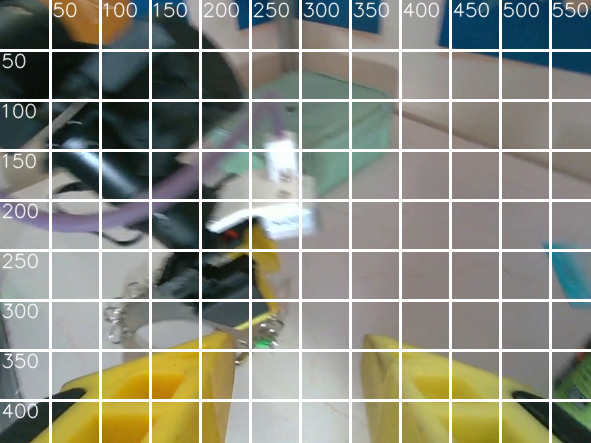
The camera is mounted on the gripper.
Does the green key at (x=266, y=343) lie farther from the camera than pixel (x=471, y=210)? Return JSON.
{"estimate": false}
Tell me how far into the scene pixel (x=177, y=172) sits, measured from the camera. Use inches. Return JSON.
{"estimate_in": 9}
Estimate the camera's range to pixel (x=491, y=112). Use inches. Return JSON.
{"estimate_in": 24}
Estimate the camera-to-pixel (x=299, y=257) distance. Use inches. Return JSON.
{"estimate_in": 18}
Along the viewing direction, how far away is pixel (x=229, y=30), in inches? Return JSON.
{"estimate_in": 31}
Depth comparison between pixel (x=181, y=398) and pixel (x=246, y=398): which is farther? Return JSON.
{"estimate": "pixel (x=246, y=398)"}
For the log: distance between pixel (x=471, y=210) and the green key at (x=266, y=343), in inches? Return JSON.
{"estimate_in": 13}
